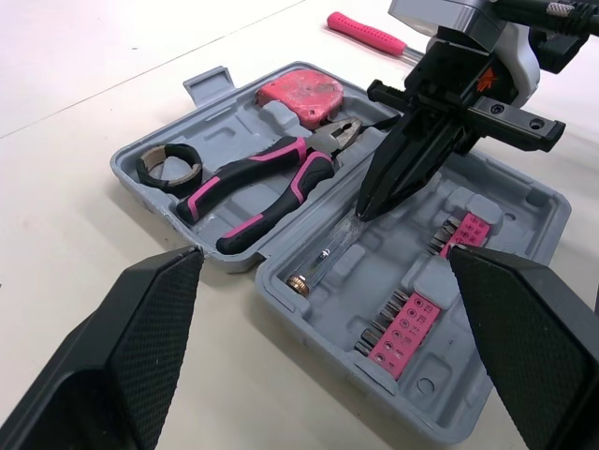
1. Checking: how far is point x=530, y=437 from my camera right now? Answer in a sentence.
From where the picture was taken, point x=530, y=437 is about 6.8 centimetres away.
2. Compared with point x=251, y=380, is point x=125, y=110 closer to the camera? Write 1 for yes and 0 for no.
0
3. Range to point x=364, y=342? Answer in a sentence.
Along the camera's viewing axis, point x=364, y=342 is 17.6 centimetres out.
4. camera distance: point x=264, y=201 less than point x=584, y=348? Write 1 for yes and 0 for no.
0
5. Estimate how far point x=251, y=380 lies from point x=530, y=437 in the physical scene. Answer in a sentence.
Measured point to point, point x=530, y=437 and point x=251, y=380 are 12.8 centimetres apart.
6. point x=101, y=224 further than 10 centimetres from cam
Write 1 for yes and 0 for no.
1
